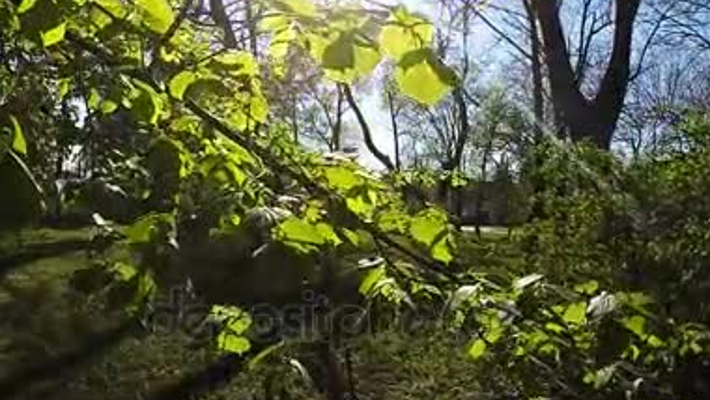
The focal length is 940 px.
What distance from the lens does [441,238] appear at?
2286mm

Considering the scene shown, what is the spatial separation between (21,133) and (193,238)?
1.89 feet

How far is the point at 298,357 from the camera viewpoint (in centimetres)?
209

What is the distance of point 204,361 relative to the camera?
32.8ft

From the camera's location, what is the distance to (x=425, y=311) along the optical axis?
2168 millimetres

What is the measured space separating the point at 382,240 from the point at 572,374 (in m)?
0.54

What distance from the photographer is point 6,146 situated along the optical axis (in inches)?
45.0

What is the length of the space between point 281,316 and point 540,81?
1055 inches

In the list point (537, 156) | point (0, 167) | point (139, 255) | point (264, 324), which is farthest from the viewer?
point (537, 156)

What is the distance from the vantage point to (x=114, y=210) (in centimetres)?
204

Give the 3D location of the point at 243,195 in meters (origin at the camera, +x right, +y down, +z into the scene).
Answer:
(-0.23, -0.01, 1.92)

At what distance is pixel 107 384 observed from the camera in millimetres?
9364

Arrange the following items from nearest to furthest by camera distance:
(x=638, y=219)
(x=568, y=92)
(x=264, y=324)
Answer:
1. (x=264, y=324)
2. (x=638, y=219)
3. (x=568, y=92)

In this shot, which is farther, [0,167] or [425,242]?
[425,242]

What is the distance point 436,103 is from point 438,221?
611 millimetres

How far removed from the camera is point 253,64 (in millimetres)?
2224

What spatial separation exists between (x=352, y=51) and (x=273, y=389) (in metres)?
0.75

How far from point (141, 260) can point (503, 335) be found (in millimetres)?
811

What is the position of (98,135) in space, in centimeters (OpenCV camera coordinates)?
(-66, -16, 238)

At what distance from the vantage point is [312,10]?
1691 mm

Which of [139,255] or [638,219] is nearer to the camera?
[139,255]

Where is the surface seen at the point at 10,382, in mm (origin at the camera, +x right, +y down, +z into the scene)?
(-3385, 1789, 9105)

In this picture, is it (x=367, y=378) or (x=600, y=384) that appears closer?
(x=600, y=384)
